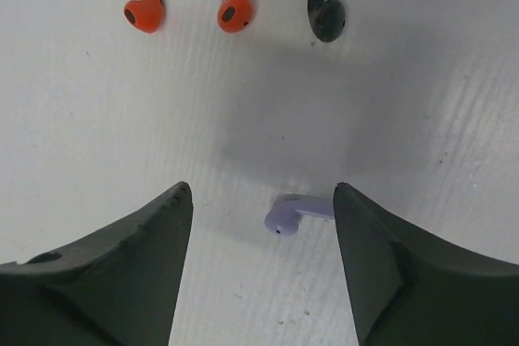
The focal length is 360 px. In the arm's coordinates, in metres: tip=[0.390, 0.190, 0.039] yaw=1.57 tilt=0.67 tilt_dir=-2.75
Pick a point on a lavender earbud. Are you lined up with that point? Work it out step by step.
Lavender earbud: at (282, 218)
Going straight down, the gripper lands at: (275, 174)
Error right in the picture ~ 0.004 m
Error up in the picture ~ -0.021 m
Picture right, in the arm's axes = (cos(yaw), sin(yaw)) = (cos(1.57), sin(1.57)) = (0.001, 1.000)
Picture up, in the arm's axes = (-sin(yaw), cos(yaw)) = (-1.000, 0.001)
Move = error right * picture right + error up * picture up = 0.004 * (0.001, 1.000) + (-0.021) * (-1.000, 0.001) = (0.021, 0.004) m
Goal = tip + move = (0.390, 0.190) + (0.021, 0.004) = (0.411, 0.194) m
Length of the move = sqrt(0.021**2 + 0.004**2) = 0.021 m
Lined up (within 0.02 m)? 0.021 >= 0.02, so no
